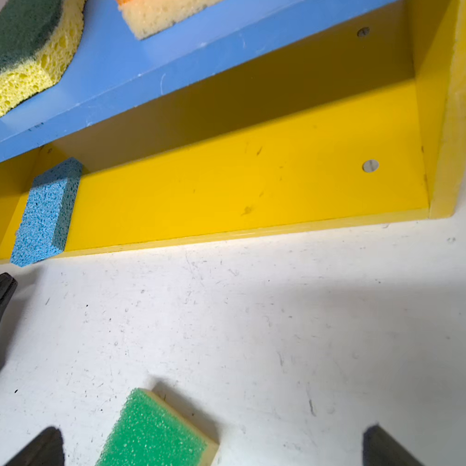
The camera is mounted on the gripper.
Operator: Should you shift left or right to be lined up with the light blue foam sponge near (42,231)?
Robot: left
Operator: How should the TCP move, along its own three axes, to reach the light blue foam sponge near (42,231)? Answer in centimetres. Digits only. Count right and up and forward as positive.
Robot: (-19.1, -4.5, 27.2)
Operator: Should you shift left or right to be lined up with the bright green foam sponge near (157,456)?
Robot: left
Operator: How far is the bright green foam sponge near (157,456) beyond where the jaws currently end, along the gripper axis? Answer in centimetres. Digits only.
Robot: 6.2
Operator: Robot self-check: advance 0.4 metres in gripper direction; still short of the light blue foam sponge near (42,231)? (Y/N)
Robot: N
